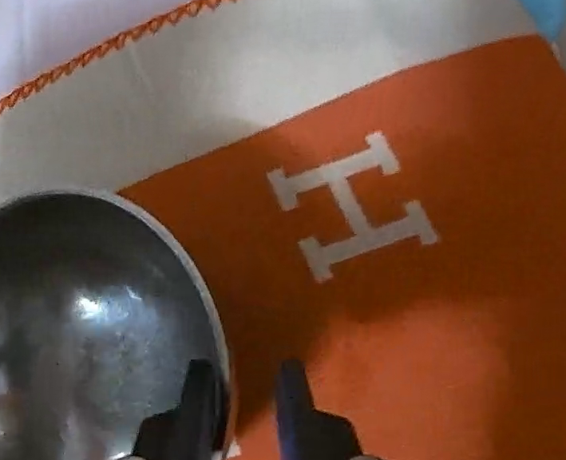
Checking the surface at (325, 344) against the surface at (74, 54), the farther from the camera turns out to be the surface at (74, 54).
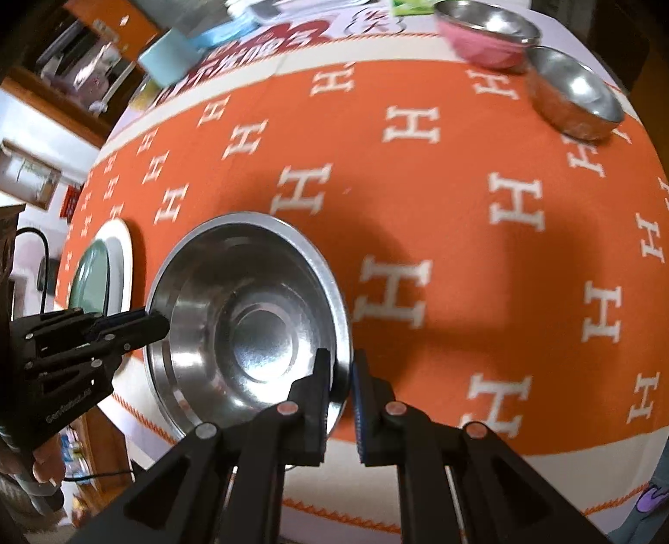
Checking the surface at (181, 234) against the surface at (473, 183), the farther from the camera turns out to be the surface at (181, 234).
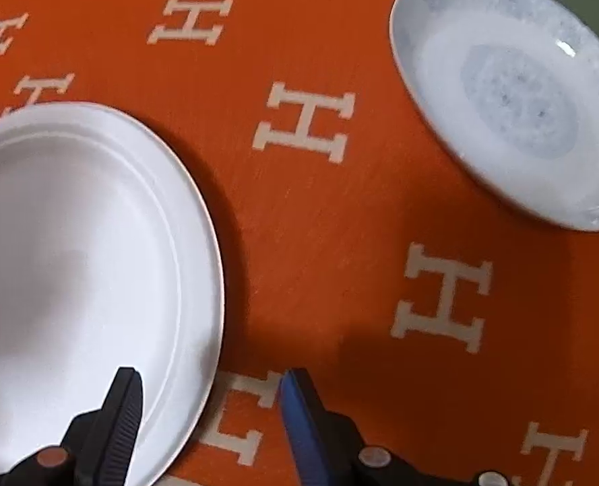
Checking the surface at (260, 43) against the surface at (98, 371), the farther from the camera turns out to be the surface at (260, 43).
